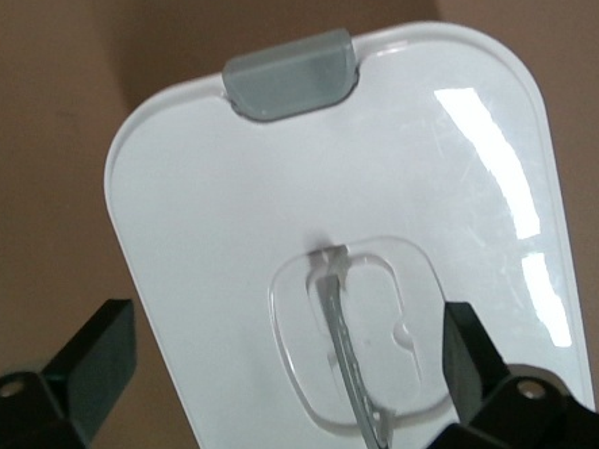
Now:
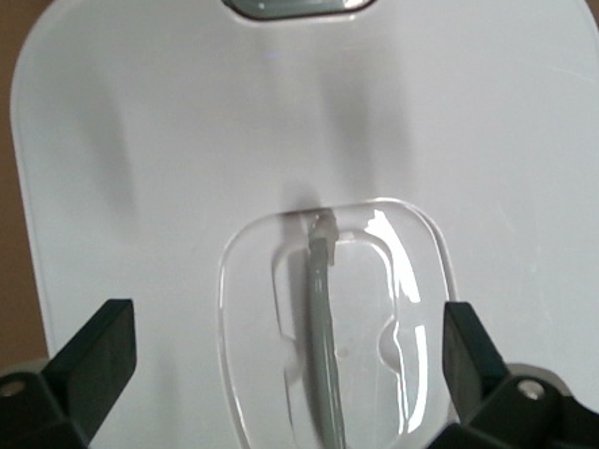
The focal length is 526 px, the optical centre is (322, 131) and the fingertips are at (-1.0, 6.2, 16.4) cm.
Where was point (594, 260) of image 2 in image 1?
[551, 260]
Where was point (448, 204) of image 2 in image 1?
[430, 232]
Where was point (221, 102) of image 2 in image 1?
[248, 182]
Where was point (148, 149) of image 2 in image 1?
[203, 222]
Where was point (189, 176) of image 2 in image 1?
[236, 236]
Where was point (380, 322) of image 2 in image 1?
[392, 318]
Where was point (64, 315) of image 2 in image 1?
[170, 340]
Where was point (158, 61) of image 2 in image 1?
[200, 161]
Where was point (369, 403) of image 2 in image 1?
[391, 375]
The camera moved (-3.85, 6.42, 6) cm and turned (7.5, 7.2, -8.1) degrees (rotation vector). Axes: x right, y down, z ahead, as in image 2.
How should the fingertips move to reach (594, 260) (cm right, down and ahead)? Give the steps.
Same point in image 1: (551, 260)
Lens distortion: small
Without the rotation = (551, 260) rotated by (-7.5, -7.2, 8.1) degrees = (460, 355)
Disparity in x = 460 - 594 = -134 px
Pixels from centre = 460 - 322 = 138 px
Depth = (focal length × move right - pixels from centre × move ahead) / disparity = (526 × (-3.85) - 138 × 6) / (-134) = (-2025.1 - 828) / (-134) = -2853.1 / (-134) = 21.3 cm
Right of the camera = (x - centre x) × depth / focal length = (594 - 322) × 21.3 / 526 = 11.0 cm
Down from the camera = (y - centre y) × depth / focal length = (260 - 131) × 21.3 / 526 = 5.2 cm
Offset = (right, down, depth) - fingertips = (11.0, 5.2, 21.3) - (-1.0, 6.2, 16.4) = (12.0, -1.0, 4.9) cm
Would closing now pinch that exact spot? no
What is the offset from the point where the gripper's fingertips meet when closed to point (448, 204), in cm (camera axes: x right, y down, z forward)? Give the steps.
Same point in image 1: (430, 232)
Lens distortion: small
Without the rotation = (430, 232) rotated by (-7.5, -7.2, 8.1) degrees = (345, 313)
Disparity in y = 313 - 204 = 109 px
Pixels from centre = 313 - 131 = 182 px
Depth = (focal length × move down - pixels from centre × move ahead) / disparity = (526 × 6.42 - 182 × 6) / 109 = (3376.92 - 1092) / 109 = 2284.92 / 109 = 21.0 cm
Right of the camera = (x - centre x) × depth / focal length = (448 - 322) × 21.0 / 526 = 5.0 cm
Down from the camera = (y - centre y) × depth / focal length = (204 - 131) × 21.0 / 526 = 2.9 cm
Offset = (right, down, depth) - fingertips = (5.0, 2.9, 21.0) - (-1.0, 6.2, 16.4) = (6.0, -3.3, 4.6) cm
Would closing now pinch that exact spot? no
